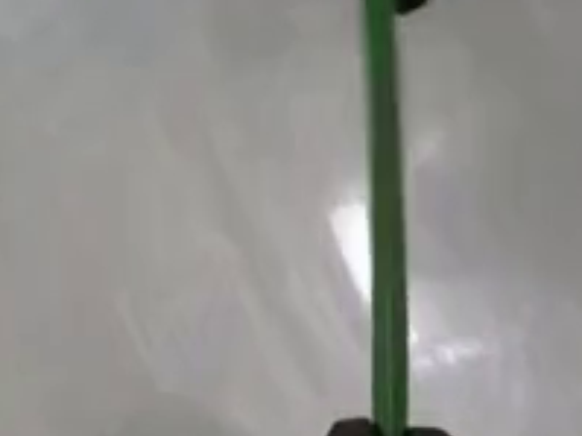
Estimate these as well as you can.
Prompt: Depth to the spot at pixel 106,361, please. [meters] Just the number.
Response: 0.294

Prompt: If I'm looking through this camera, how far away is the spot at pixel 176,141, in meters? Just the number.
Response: 0.281

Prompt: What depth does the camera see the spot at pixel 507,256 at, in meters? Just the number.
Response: 0.256

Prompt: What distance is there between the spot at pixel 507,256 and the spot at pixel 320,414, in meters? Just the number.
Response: 0.071

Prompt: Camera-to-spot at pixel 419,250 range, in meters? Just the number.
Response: 0.263

